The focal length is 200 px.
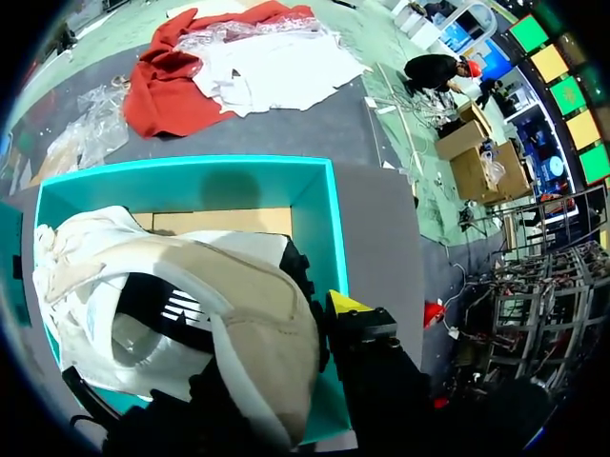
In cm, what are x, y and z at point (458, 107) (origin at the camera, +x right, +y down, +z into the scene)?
(259.9, -193.3, 233.0)

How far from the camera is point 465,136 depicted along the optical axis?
1.419 meters

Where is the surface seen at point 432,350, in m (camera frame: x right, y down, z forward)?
(1.084, 1.141, 1.230)

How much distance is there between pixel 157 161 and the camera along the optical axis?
0.426ft

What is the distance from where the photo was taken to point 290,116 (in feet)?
4.082

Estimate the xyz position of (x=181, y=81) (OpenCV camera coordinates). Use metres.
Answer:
(-0.922, -1.013, 1.003)

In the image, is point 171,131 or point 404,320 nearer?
point 404,320

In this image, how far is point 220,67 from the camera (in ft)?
3.501

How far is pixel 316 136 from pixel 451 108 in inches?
107.33

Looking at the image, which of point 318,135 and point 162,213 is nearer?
point 162,213

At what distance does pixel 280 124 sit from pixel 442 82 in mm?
1957

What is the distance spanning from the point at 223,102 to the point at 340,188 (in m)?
1.202

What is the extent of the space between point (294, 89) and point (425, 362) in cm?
244.4

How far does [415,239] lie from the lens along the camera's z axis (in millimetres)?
384

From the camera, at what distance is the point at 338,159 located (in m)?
1.291

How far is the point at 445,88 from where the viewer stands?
5.294ft

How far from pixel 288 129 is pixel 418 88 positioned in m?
2.020

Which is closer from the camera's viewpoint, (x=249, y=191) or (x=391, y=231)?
(x=249, y=191)

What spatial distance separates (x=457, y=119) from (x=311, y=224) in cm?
257.9

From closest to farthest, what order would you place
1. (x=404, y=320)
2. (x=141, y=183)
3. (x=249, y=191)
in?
(x=141, y=183), (x=249, y=191), (x=404, y=320)

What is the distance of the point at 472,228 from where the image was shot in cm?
172.3

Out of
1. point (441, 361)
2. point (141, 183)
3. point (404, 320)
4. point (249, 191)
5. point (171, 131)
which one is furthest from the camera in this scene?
point (441, 361)

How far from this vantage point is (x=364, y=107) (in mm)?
1501
